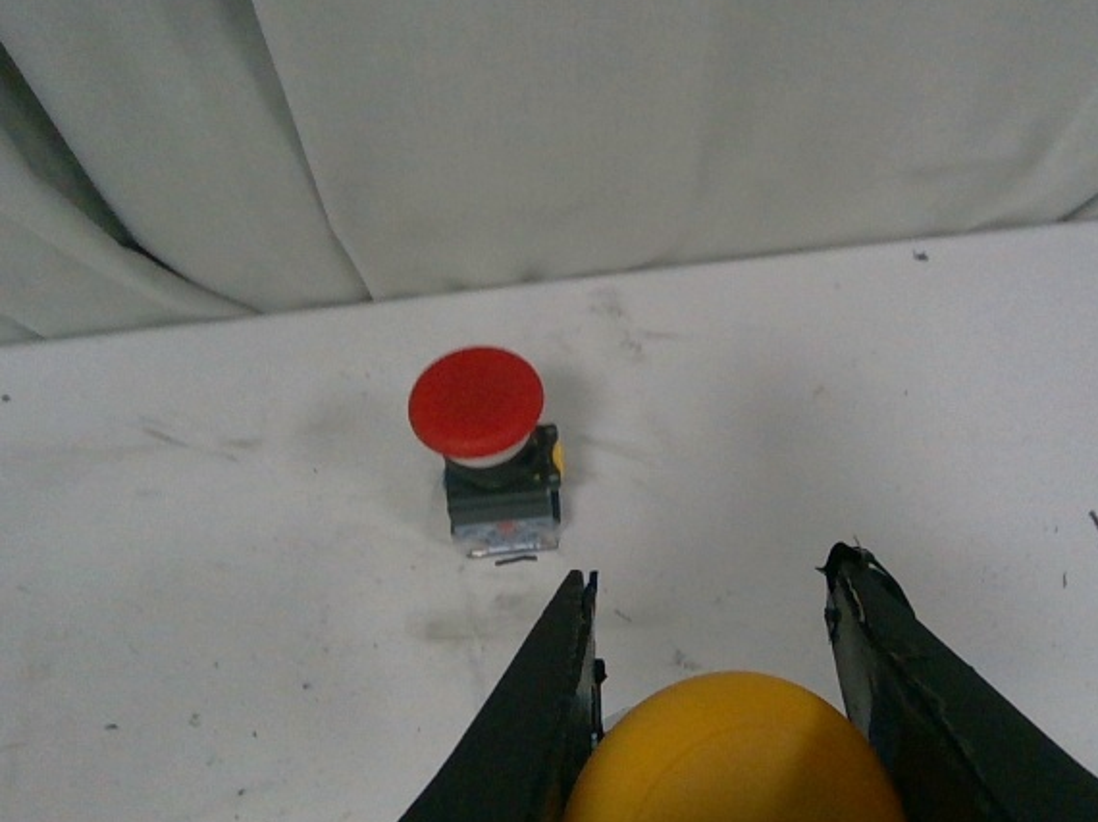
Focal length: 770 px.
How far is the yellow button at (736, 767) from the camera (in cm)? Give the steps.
Real size: about 2.9 cm
Opposite edges: (586, 767), (881, 767)
Size in pixels = 881 - 586 = 295 px
Distance from the camera = focal length * real size / size in pixels = 770 * 2.9 / 295 = 7.6 cm
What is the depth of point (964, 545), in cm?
26.9
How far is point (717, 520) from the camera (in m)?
0.276
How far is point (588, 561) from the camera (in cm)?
26.8
